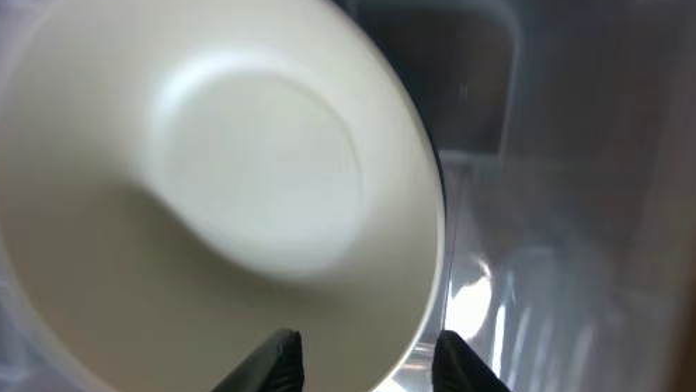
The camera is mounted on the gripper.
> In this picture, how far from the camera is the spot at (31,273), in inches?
~6.7 inches
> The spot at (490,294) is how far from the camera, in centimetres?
~22.4 centimetres
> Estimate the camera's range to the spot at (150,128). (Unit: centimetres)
~21.4 centimetres
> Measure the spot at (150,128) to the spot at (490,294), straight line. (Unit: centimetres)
~18.2 centimetres
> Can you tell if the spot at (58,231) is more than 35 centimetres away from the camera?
no
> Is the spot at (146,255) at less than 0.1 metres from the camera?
no
